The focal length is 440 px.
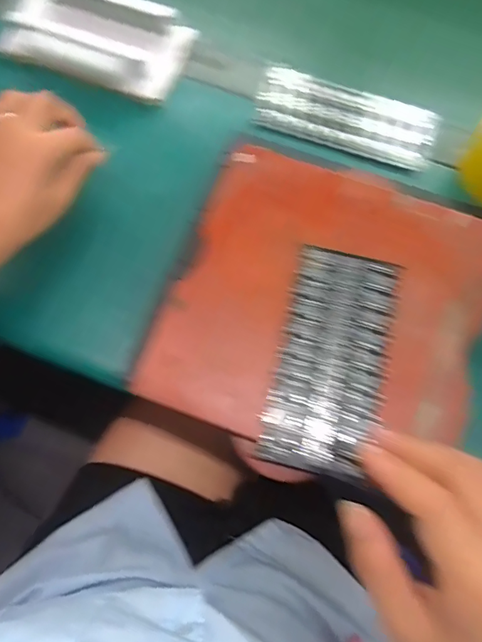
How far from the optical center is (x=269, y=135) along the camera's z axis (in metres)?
0.418

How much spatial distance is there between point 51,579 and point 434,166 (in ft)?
1.635

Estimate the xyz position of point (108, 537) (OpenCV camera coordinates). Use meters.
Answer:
(-0.118, 0.193, 0.401)

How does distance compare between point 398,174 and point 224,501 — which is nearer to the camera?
point 398,174

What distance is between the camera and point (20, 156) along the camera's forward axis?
12.79 inches

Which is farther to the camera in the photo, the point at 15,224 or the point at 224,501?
the point at 224,501

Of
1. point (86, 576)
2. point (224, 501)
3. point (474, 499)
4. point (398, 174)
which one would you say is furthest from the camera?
point (224, 501)

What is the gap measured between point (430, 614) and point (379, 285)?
0.213 metres

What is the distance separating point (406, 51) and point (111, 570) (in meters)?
0.699

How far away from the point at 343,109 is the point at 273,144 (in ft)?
0.306

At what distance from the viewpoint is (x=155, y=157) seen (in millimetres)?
440

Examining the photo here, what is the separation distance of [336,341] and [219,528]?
0.271 m

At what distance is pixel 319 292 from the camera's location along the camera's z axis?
1.123 feet

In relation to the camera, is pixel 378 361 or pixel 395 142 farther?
pixel 395 142

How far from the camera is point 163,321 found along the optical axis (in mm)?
343

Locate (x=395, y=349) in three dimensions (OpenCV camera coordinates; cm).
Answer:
(11.5, 2.1, 33.3)

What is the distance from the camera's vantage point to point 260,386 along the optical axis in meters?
0.339

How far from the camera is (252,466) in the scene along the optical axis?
323 mm

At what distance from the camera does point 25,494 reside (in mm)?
958

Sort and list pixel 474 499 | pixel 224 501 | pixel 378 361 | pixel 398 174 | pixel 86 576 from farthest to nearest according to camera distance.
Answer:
pixel 224 501 → pixel 398 174 → pixel 86 576 → pixel 378 361 → pixel 474 499

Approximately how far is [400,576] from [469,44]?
0.632 metres

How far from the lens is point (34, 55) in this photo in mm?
426

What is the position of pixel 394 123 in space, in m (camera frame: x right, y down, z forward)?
(0.150, -0.194, 0.433)
